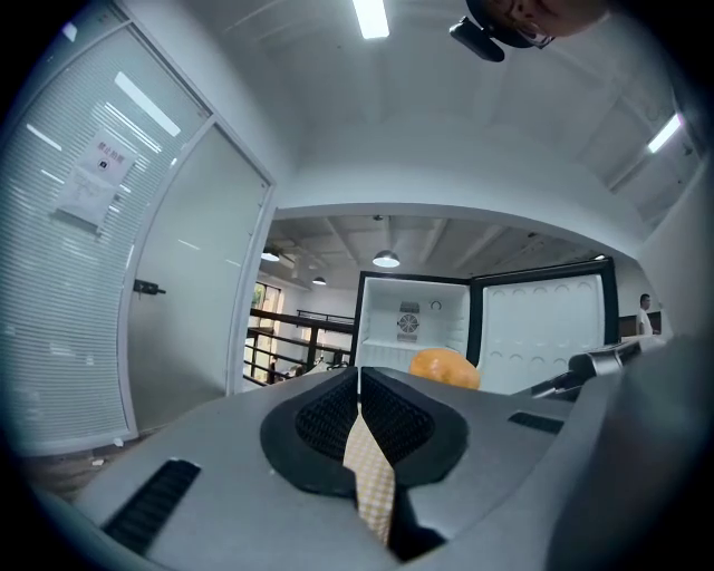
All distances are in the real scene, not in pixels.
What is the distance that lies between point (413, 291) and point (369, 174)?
1.491 metres

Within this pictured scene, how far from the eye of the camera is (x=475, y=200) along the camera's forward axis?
1.300 meters

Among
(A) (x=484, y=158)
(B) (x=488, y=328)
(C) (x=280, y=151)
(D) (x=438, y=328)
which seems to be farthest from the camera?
(C) (x=280, y=151)

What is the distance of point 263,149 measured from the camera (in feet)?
4.434

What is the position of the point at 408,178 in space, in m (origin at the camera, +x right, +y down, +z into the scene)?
(0.503, -1.058, 1.477)

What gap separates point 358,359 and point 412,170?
1790 mm

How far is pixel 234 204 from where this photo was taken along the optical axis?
1248mm

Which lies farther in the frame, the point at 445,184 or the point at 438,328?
the point at 445,184

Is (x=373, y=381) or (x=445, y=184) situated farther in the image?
(x=445, y=184)

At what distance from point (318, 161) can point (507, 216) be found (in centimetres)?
221.4

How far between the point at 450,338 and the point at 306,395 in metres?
0.715

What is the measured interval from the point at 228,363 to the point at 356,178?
7.395 ft

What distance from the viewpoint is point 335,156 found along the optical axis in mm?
1752

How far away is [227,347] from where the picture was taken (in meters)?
1.296

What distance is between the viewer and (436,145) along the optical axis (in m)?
1.433

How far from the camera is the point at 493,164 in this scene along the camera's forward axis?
4.143 ft

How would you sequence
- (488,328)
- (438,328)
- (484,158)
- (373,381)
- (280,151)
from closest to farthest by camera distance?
(373,381)
(488,328)
(438,328)
(484,158)
(280,151)

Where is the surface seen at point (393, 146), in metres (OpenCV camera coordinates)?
(0.392, -1.555, 1.554)

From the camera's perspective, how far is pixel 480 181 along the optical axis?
129.7 centimetres

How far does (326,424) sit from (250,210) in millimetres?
1904

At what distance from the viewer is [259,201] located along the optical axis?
1.515 m

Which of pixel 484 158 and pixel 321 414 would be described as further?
pixel 484 158

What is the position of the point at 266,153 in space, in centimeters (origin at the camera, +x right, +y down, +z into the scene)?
(-98.3, -141.2, 139.4)
